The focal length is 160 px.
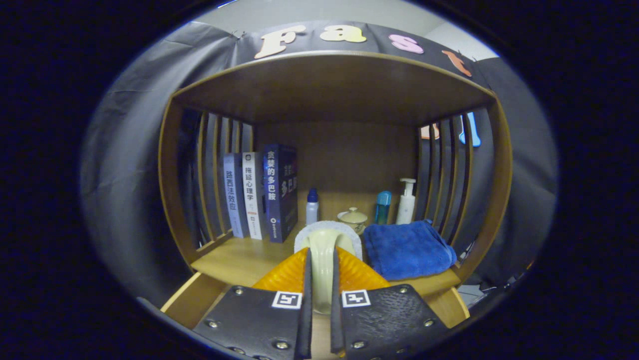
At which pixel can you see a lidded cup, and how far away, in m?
[353,218], 0.407 m

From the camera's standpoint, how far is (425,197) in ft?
1.379

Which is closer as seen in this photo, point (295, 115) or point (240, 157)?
point (240, 157)

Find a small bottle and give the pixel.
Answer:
(312, 206)

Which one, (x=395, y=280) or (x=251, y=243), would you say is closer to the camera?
(x=395, y=280)

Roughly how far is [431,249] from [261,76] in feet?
1.470

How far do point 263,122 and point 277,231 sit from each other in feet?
1.265

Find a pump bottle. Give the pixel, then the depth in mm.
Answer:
(406, 201), 404 mm

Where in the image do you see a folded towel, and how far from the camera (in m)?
(407, 248), 0.266 m

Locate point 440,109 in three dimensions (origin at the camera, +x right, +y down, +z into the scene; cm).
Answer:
(25.0, -18.9, 24.1)

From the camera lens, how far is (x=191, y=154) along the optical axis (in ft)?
1.788

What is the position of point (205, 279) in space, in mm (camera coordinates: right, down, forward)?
(-227, 206, 201)

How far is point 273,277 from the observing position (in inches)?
3.30

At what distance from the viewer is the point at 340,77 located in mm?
192

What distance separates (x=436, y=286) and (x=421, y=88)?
1.283ft

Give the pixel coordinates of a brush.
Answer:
(322, 260)

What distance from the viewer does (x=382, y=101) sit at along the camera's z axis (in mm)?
275

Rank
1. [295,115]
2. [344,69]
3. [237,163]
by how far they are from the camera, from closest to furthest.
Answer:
[344,69] → [237,163] → [295,115]

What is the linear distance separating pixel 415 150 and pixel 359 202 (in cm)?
26.6

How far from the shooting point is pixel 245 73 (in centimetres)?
15.5

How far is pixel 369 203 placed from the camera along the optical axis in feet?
1.642

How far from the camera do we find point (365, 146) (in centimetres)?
47.9

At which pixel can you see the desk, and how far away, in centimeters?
[234, 260], 28.2 centimeters
